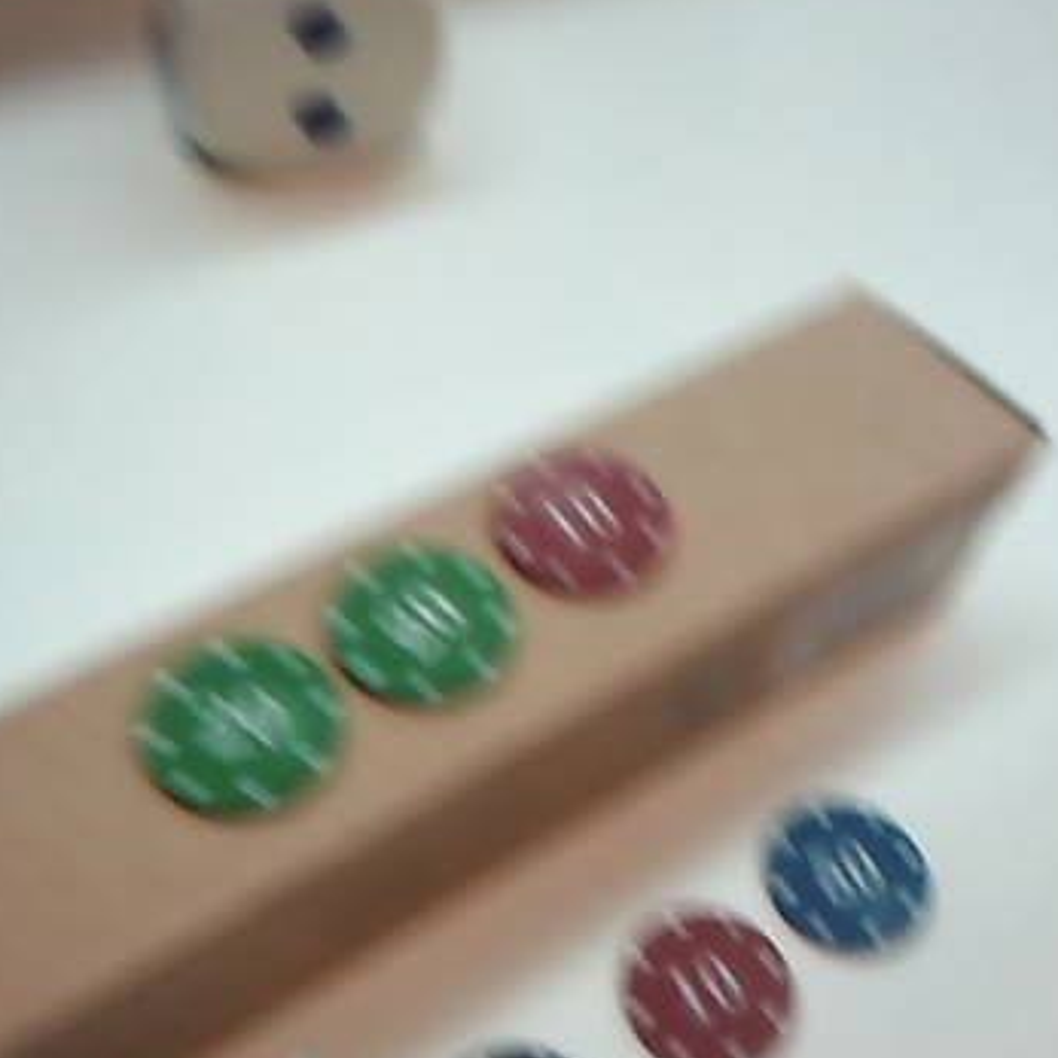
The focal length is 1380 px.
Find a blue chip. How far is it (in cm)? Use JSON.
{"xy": [849, 882], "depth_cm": 32.5}
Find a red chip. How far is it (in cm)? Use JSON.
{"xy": [583, 519], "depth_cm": 29.7}
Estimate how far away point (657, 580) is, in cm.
29.2
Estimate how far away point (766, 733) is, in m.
0.348
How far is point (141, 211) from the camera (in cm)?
44.6
